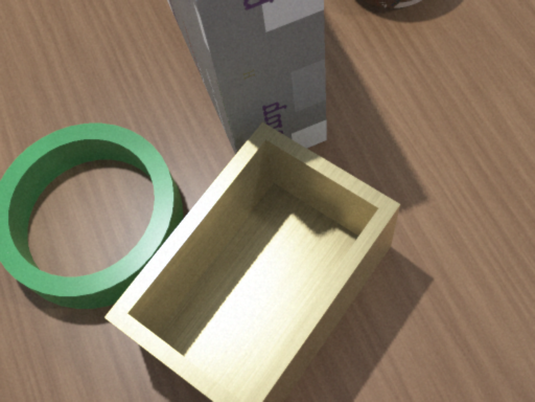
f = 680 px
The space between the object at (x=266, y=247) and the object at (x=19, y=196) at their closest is 14 millimeters.
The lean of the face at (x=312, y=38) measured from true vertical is 0°.
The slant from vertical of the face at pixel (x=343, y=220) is 1°.
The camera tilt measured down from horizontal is 66°.
